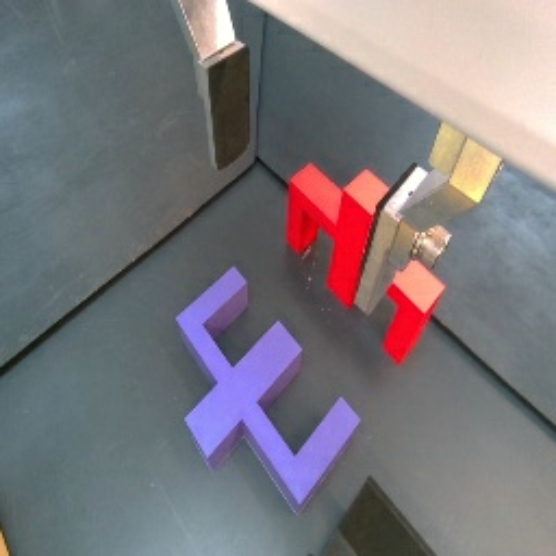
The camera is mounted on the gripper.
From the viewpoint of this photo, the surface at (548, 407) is 28.5 centimetres away.
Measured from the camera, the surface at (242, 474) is 27.1 centimetres away.
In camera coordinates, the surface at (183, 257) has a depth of 37.2 centimetres.
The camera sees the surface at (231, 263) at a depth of 36.9 centimetres.
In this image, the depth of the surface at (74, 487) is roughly 26.5 centimetres.
